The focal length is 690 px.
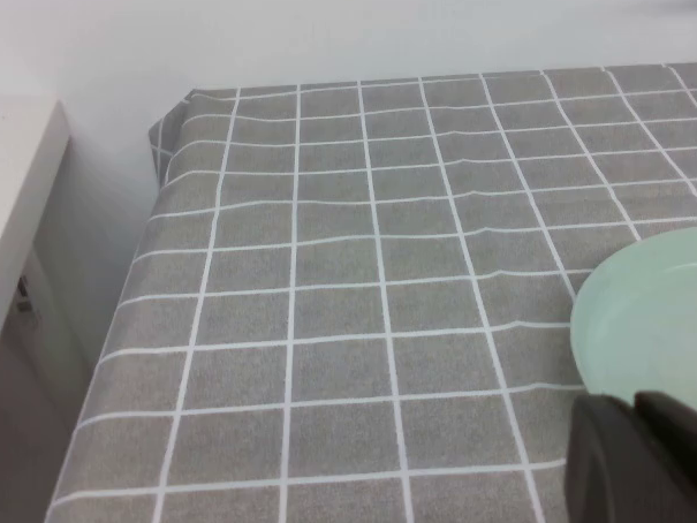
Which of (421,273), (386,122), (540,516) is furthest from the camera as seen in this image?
(386,122)

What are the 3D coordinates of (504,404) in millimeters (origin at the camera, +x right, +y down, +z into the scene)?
(67, 62, 300)

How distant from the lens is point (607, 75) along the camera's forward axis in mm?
541

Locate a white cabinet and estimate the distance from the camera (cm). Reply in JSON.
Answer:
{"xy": [14, 179], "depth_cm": 46.4}

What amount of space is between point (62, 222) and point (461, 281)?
0.407m

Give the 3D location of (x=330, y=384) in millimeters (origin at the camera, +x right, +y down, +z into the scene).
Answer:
(-8, 55, 312)

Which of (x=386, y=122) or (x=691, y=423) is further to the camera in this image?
(x=386, y=122)

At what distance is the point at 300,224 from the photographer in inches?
16.07

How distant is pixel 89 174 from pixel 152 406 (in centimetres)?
34.3

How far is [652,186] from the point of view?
425 mm

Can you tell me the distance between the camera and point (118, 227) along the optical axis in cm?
62.8

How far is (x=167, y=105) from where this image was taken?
555 mm

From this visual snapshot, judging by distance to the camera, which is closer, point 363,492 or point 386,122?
point 363,492

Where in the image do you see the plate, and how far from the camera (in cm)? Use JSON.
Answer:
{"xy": [666, 317], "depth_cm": 33.8}

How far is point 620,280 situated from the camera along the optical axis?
358 millimetres

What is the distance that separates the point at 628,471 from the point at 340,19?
485 millimetres

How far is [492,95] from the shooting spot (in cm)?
52.5

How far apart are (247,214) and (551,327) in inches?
7.40

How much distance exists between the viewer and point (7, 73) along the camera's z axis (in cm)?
53.3
